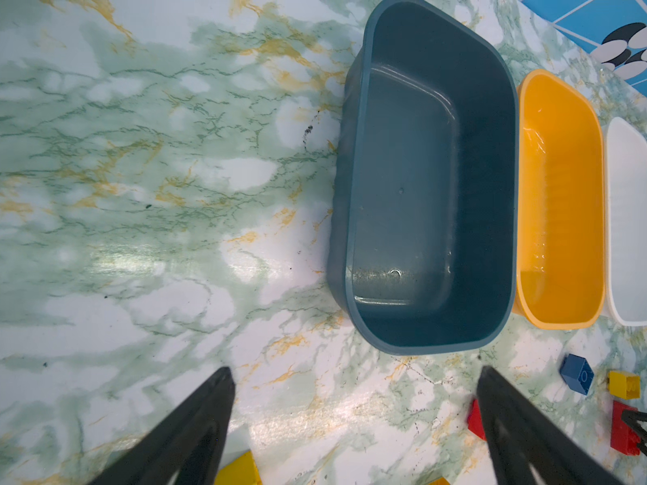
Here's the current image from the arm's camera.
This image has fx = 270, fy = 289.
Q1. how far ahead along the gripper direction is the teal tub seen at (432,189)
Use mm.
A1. 205 mm along the approach axis.

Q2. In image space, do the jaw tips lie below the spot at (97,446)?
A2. No.

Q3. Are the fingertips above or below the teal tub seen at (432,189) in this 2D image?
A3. In the 2D image, the fingertips are below the teal tub seen at (432,189).

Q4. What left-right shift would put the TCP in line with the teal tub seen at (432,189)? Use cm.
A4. From here, 8.5 cm right.

